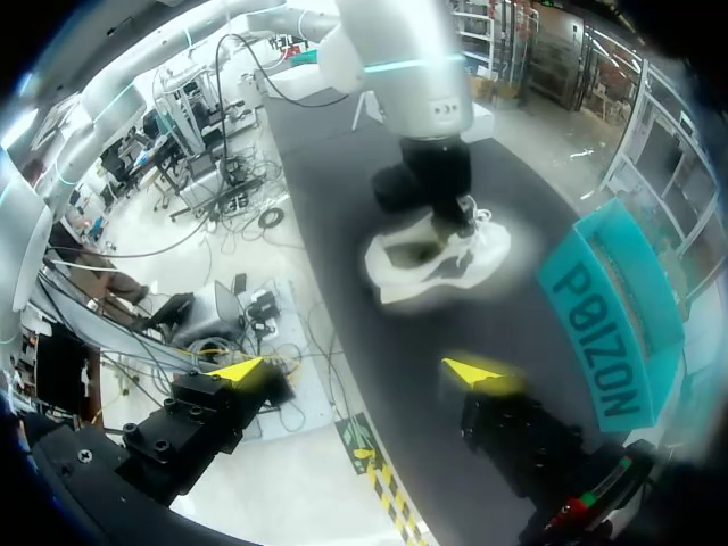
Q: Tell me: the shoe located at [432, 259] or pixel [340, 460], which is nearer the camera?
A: The shoe located at [432, 259].
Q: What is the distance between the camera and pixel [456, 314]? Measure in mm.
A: 385 mm.
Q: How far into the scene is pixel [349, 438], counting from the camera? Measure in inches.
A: 35.6 in.
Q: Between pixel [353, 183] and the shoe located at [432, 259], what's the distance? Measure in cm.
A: 33.3 cm.
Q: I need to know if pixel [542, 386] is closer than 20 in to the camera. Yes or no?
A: Yes.
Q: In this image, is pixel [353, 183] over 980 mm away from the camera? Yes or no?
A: No.
